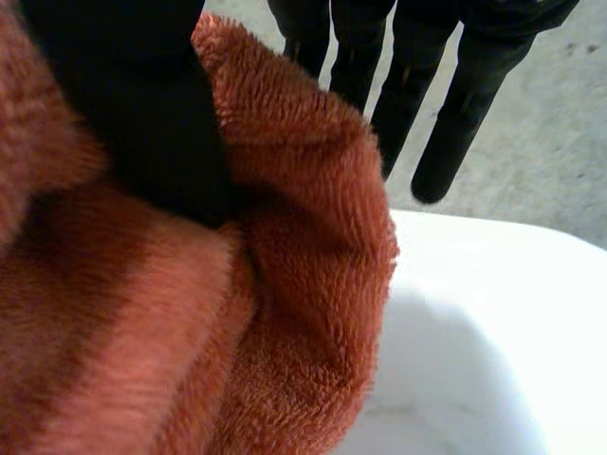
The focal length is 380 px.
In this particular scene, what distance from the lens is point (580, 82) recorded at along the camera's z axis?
42.9 cm

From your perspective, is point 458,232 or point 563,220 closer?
point 458,232

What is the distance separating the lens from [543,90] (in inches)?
17.16

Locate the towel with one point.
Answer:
(285,285)

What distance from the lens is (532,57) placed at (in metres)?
0.429

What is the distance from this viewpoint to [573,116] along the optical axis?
1.436 feet

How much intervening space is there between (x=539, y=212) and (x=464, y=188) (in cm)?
9.8

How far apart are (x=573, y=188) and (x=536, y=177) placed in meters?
0.046

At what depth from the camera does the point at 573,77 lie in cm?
42.9

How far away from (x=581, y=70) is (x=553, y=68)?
1.21 inches

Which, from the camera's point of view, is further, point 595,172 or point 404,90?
point 595,172

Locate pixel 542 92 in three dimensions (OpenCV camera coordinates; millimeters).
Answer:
(285, -156, 437)

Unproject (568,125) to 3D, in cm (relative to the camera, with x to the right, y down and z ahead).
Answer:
(32.0, -11.8, 44.1)

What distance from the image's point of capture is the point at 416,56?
0.410ft

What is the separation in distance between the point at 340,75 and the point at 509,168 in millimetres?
412

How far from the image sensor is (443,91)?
45.0 centimetres

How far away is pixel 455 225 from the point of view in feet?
1.390
